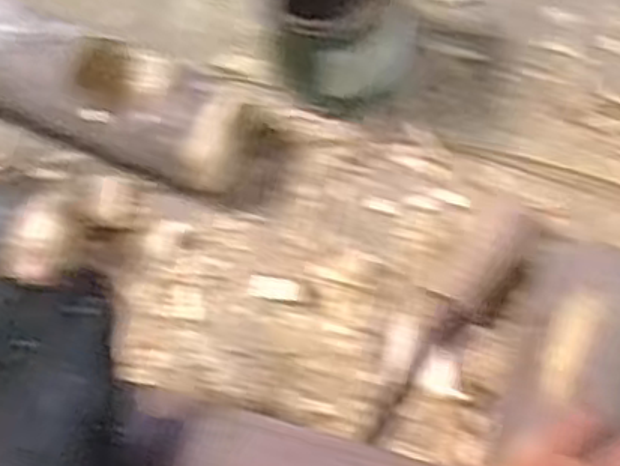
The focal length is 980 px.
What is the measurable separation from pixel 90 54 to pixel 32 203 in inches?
4.13

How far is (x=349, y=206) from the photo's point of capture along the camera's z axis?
650 millimetres

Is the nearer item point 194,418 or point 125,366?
point 194,418

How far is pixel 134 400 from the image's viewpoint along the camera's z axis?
518mm

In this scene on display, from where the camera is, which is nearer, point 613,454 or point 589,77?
point 613,454

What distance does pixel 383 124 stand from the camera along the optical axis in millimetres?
665

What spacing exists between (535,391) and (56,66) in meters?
0.35

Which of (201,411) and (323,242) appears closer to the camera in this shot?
(201,411)

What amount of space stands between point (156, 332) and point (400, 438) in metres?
0.17

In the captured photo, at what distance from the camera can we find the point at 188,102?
613 millimetres

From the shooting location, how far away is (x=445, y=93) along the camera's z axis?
0.67 metres

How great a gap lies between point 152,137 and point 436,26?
0.22m

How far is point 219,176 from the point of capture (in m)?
0.64

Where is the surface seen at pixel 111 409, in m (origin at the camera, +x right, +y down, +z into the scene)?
(-0.101, 0.090, 0.507)

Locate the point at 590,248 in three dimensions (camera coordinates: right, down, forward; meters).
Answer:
(0.164, 0.009, 0.569)

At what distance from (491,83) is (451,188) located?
8.4 centimetres

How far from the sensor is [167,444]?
52.3cm

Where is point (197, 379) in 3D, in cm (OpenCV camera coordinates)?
(-7.0, 9.1, 61.9)

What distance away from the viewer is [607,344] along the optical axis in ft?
1.85

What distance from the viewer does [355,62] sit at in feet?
2.06

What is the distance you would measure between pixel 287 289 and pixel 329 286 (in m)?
0.03
